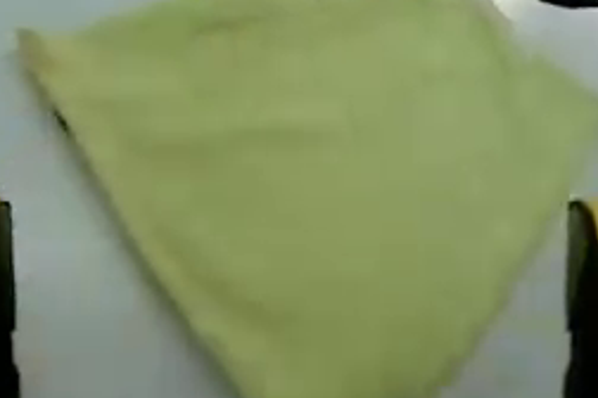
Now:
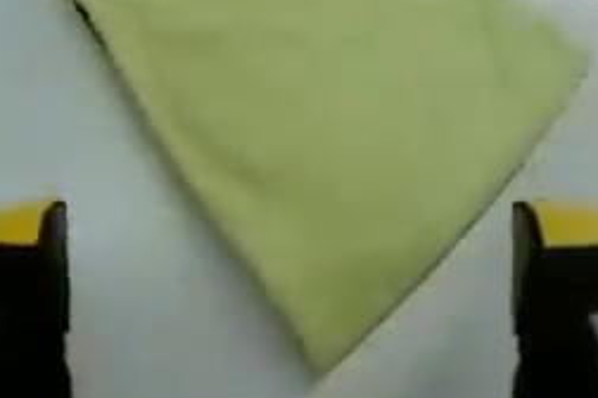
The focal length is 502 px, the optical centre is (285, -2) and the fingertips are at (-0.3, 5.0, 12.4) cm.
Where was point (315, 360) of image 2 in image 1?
out of view
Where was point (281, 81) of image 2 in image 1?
[281, 189]
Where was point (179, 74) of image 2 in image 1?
[166, 189]
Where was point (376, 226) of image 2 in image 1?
[387, 344]
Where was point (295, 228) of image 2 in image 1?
[300, 363]
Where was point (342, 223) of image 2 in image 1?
[352, 348]
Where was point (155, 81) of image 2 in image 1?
[141, 200]
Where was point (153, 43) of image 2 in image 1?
[137, 154]
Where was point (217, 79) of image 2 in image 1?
[208, 192]
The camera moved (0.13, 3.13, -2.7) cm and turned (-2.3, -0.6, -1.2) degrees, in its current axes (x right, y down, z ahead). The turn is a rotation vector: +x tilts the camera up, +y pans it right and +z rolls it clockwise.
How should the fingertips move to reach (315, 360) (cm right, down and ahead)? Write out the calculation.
Match in image 1: out of view, so can't triangulate
Depth by eye ≈ 12.8 cm
Right of the camera ≈ 0.9 cm
Down from the camera ≈ 11.5 cm
From the fingertips = (right, down, depth) − fingertips = (0.9, 11.5, 12.8) − (-0.3, 5.0, 12.4) = (1.2, 6.5, 0.4) cm
If I closed now, would that point be between the fingertips? no
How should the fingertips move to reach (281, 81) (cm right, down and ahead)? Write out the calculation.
Match in image 1: (281, 189)
Lens distortion: too large to triangulate
Depth by eye ≈ 21.9 cm
Right of the camera = (x − centre x) × depth ÷ focal length = (281 − 285) × 21.9 ÷ 502 = -0.2 cm
Down from the camera = (y − centre y) × depth ÷ focal length = (81 − (-2)) × 21.9 ÷ 502 = 3.6 cm
From the fingertips = (right, down, depth) − fingertips = (-0.2, 3.6, 21.9) − (-0.3, 5.0, 12.4) = (0.1, -1.4, 9.5) cm
If I closed now, would that point be between the fingertips? no
